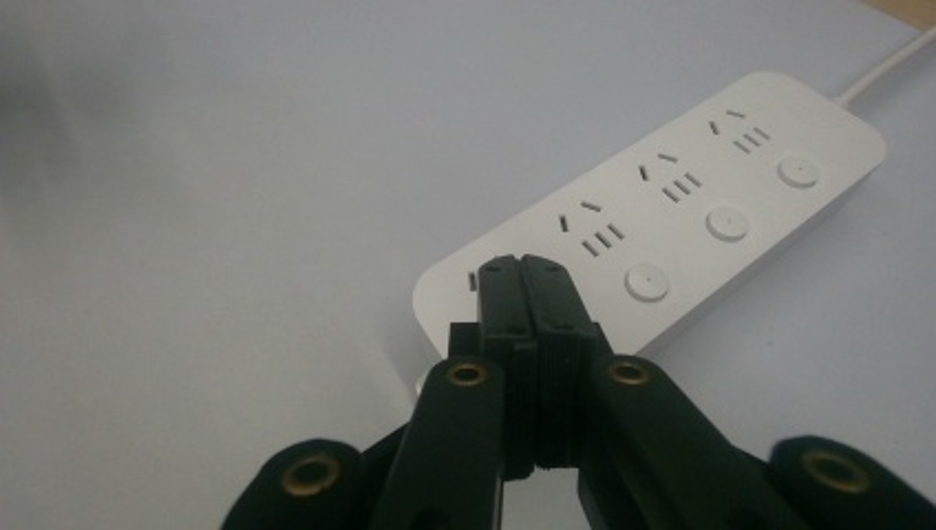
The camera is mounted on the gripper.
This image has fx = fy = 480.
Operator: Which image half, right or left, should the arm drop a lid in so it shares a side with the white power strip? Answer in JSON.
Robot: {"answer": "right"}
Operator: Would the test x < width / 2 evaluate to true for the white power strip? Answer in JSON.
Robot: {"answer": "no"}
